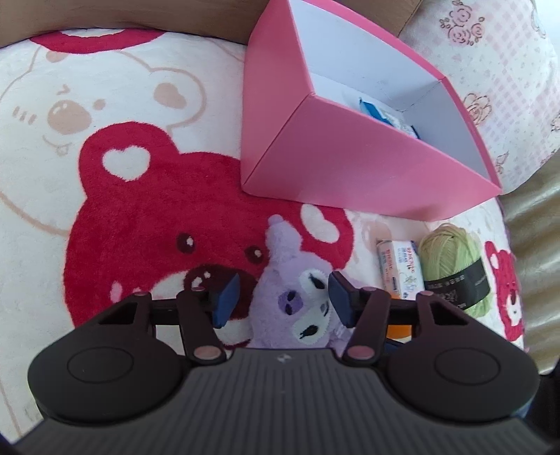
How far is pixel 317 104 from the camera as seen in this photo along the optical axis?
11.8 cm

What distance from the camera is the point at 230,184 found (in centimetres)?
20.4

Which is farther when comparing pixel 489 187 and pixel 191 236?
pixel 489 187

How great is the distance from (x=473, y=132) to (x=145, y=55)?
1.359 ft

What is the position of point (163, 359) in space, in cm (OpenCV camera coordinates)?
(-3.0, 3.7, 5.4)

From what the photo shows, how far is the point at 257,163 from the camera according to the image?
0.556 feet

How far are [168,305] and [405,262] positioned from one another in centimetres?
22.6

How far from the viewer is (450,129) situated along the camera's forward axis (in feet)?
1.012

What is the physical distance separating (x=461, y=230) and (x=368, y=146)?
17.3 cm

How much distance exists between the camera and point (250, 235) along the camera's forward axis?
195mm

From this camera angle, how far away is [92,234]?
14.1 cm

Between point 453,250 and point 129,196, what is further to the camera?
point 453,250

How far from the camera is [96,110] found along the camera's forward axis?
0.171 metres

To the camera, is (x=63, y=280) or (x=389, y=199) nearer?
(x=63, y=280)

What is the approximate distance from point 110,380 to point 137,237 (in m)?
0.129

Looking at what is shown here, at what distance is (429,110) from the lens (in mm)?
340

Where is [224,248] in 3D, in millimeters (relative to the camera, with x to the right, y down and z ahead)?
(-41, 23, 181)

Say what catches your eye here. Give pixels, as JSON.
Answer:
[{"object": "blue packet", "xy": [385, 117]}]
